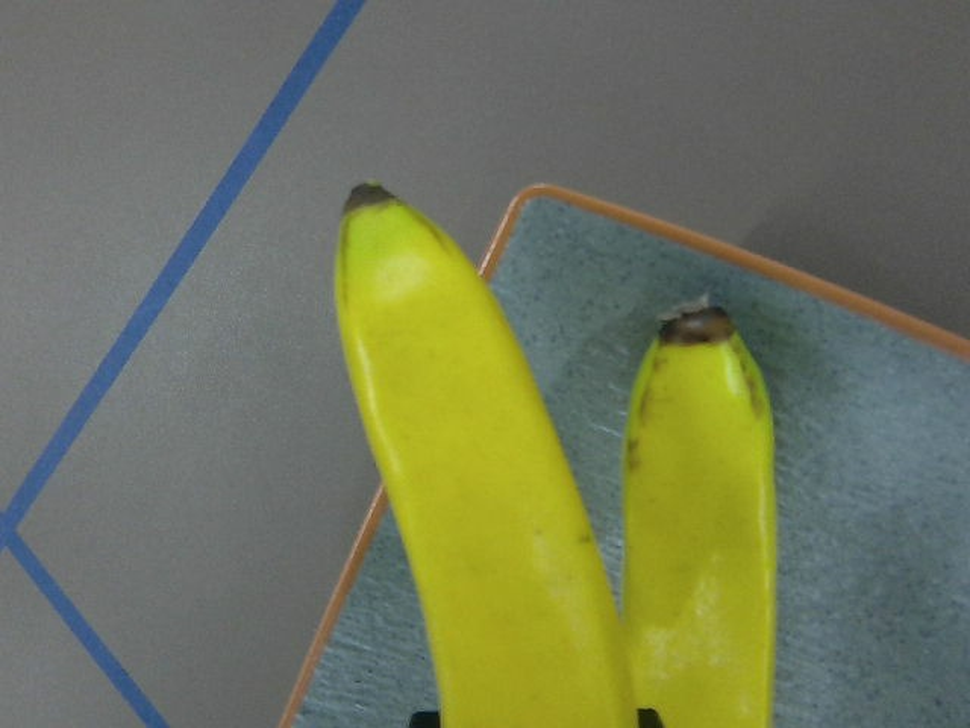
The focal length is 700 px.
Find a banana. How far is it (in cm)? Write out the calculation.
Position in the image: (487, 504)
Endpoints: (385, 486), (558, 439)
Apparent size = √((558 - 385)² + (486 - 439)²) = 179 px
Physical size ≈ 3.4 cm
Depth = focal length · physical size / apparent size = 700 · 3.4 / 179 = 13.3 cm
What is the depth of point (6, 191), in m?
0.319
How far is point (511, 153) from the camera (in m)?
0.239
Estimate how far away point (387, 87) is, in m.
0.253
